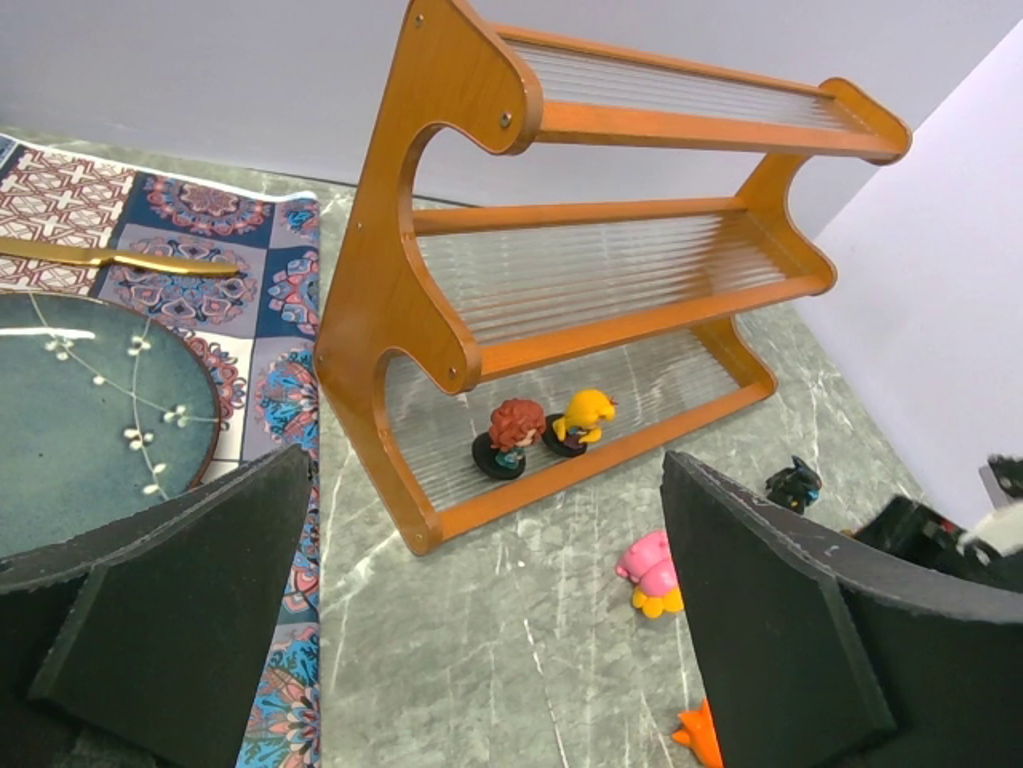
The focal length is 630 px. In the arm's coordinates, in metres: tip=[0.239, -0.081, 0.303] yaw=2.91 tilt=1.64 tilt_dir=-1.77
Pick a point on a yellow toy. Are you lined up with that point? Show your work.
Yellow toy: pixel (573, 431)
Spot straight below the gripper: (293, 754)
Offset right in the image ≈ 0.162 m
Offset up in the image ≈ 0.252 m
Image right, in the arm's axes = (cos(yaw), sin(yaw)) = (cos(2.91), sin(2.91)) = (-0.973, 0.230)
Image up, in the arm's axes = (-sin(yaw), cos(yaw)) = (-0.230, -0.973)
Move = offset right · image right + offset up · image up = 0.162 · (-0.973, 0.230) + 0.252 · (-0.230, -0.973) = (-0.216, -0.208) m
Target = tip + move = (0.239, -0.081) + (-0.216, -0.208) = (0.023, -0.289) m
Length of the move = √((-0.216)² + (-0.208)²) = 0.300 m
Lined up (within 0.02 m)? 0.300 ≥ 0.02, so no
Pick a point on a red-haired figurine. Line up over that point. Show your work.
Red-haired figurine: pixel (517, 423)
Spot straight below the gripper: (293, 754)
Offset right in the image ≈ 0.100 m
Offset up in the image ≈ 0.219 m
Image right, in the arm's axes = (cos(yaw), sin(yaw)) = (cos(2.91), sin(2.91)) = (-0.973, 0.230)
Image up, in the arm's axes = (-sin(yaw), cos(yaw)) = (-0.230, -0.973)
Move = offset right · image right + offset up · image up = 0.100 · (-0.973, 0.230) + 0.219 · (-0.230, -0.973) = (-0.148, -0.190) m
Target = tip + move = (0.239, -0.081) + (-0.148, -0.190) = (0.091, -0.271) m
Length of the move = √((-0.148)² + (-0.190)²) = 0.241 m
Lined up before the move (within 0.02 m)? 0.241 ≥ 0.02, so no
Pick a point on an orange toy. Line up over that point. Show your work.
Orange toy: pixel (697, 735)
Spot straight below the gripper: (293, 754)
Offset right in the image ≈ 0.261 m
Offset up in the image ≈ 0.037 m
Image right, in the arm's axes = (cos(yaw), sin(yaw)) = (cos(2.91), sin(2.91)) = (-0.973, 0.230)
Image up, in the arm's axes = (-sin(yaw), cos(yaw)) = (-0.230, -0.973)
Move = offset right · image right + offset up · image up = 0.261 · (-0.973, 0.230) + 0.037 · (-0.230, -0.973) = (-0.262, 0.024) m
Target = tip + move = (0.239, -0.081) + (-0.262, 0.024) = (-0.023, -0.057) m
Length of the move = √((-0.262)² + 0.024²) = 0.263 m
Lined up before the move (within 0.02 m)? 0.263 ≥ 0.02, so no
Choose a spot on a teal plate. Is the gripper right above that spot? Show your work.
Teal plate: pixel (107, 399)
Spot straight below the gripper: (293, 754)
Offset right in the image ≈ -0.175 m
Offset up in the image ≈ 0.192 m
Image right, in the arm's axes = (cos(yaw), sin(yaw)) = (cos(2.91), sin(2.91)) = (-0.973, 0.230)
Image up, in the arm's axes = (-sin(yaw), cos(yaw)) = (-0.230, -0.973)
Move = offset right · image right + offset up · image up = -0.175 · (-0.973, 0.230) + 0.192 · (-0.230, -0.973) = (0.126, -0.227) m
Target = tip + move = (0.239, -0.081) + (0.126, -0.227) = (0.365, -0.308) m
Length of the move = √(0.126² + (-0.227)²) = 0.260 m
Lined up (within 0.02 m)? 0.260 ≥ 0.02, so no
